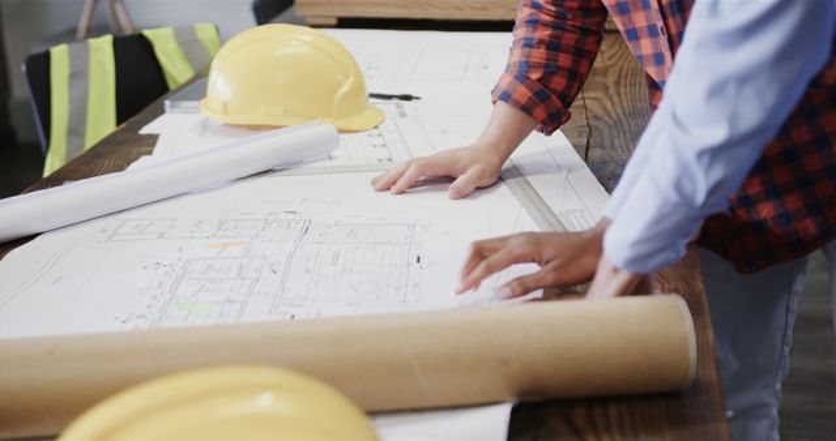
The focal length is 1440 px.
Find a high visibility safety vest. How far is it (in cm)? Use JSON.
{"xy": [99, 84], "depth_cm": 284.1}
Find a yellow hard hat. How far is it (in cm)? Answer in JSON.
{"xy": [288, 81], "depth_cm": 225.4}
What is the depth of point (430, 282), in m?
1.737
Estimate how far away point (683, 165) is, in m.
1.476
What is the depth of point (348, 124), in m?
2.296
